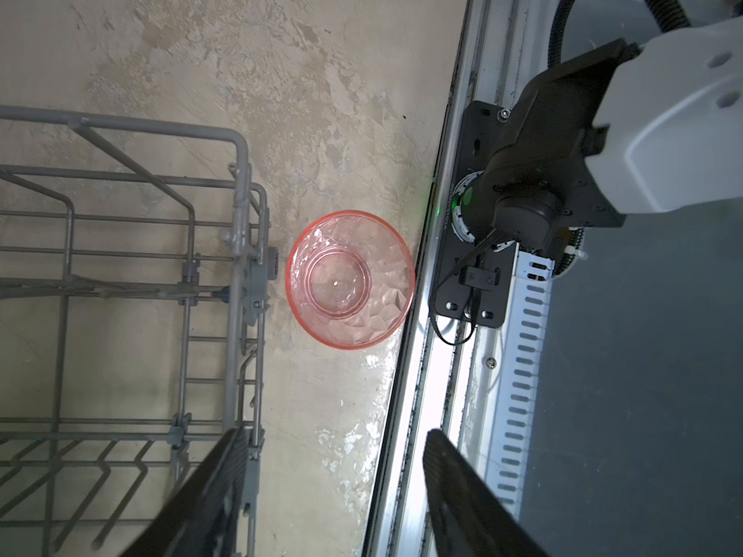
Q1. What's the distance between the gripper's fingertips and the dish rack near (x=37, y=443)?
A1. 291 mm.

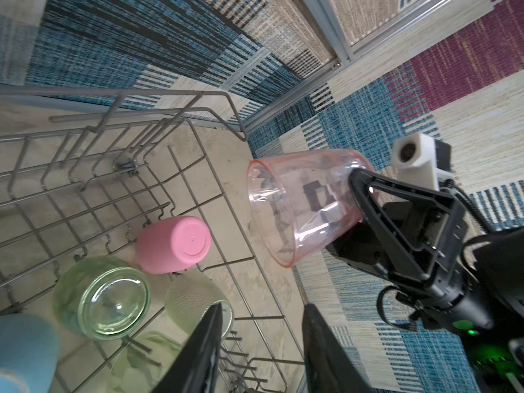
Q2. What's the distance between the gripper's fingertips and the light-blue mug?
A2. 197 mm.

